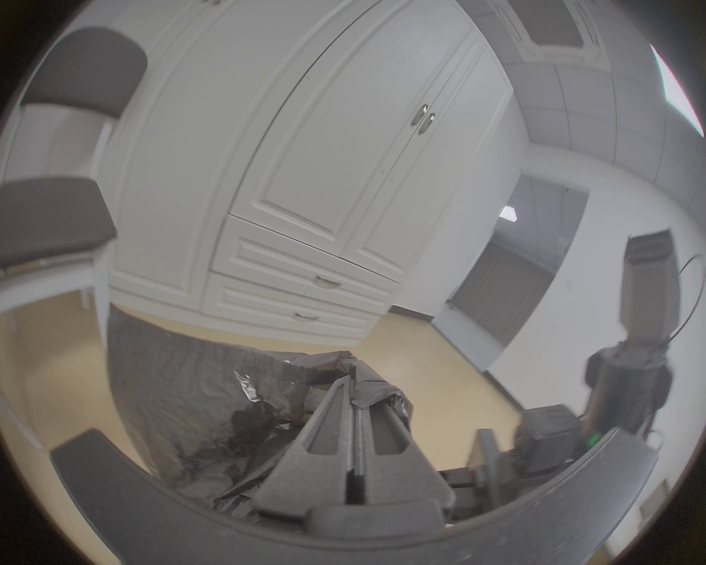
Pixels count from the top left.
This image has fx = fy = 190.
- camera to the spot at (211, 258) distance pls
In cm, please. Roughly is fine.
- Looks like 50 cm.
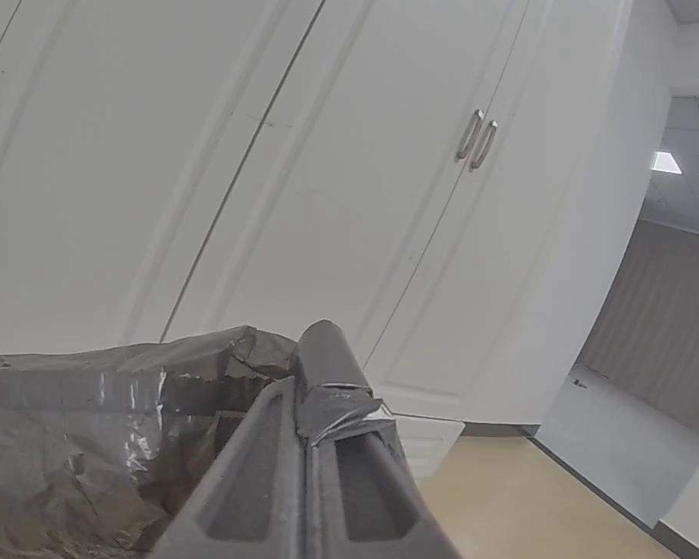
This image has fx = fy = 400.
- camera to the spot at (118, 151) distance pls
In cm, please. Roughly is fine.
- Looks like 48 cm.
